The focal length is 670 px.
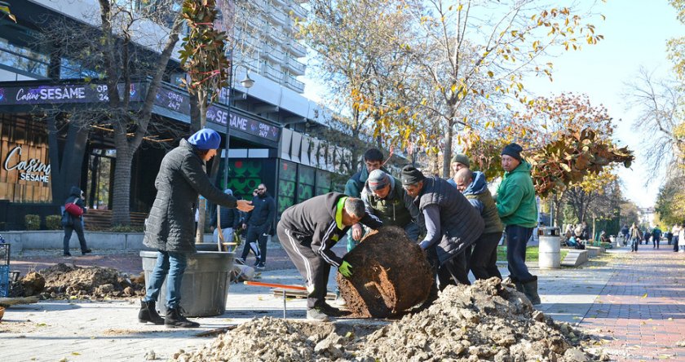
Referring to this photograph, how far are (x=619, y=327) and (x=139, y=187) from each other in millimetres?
32890

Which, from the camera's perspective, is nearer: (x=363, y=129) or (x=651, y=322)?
(x=651, y=322)

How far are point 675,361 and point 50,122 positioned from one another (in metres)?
25.4

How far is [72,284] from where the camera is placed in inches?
367

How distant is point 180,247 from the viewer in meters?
6.47

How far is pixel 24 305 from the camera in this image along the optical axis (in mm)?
8078

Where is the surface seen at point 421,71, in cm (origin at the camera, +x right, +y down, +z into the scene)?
(202, -281, 1706)

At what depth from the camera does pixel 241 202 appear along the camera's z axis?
6.66 m

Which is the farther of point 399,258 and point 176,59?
point 176,59

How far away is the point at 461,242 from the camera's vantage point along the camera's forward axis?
703 cm

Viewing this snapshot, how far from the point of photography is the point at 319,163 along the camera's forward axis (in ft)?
136

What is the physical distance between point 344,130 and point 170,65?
30.2ft

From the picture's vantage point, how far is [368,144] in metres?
32.9

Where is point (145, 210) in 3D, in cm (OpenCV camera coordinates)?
(-1087, 164, 3672)

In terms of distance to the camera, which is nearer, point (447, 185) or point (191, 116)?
point (447, 185)

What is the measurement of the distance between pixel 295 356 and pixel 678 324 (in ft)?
16.5

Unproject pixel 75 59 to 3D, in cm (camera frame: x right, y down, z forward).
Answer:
(-893, -407, 2223)

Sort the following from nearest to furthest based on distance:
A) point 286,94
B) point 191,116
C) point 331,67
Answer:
1. point 191,116
2. point 331,67
3. point 286,94

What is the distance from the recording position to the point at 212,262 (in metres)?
7.30

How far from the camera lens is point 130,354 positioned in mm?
5117

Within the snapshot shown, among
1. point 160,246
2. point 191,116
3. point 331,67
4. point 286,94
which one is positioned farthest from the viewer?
point 286,94

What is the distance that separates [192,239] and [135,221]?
77.3ft

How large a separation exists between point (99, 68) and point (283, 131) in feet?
48.3
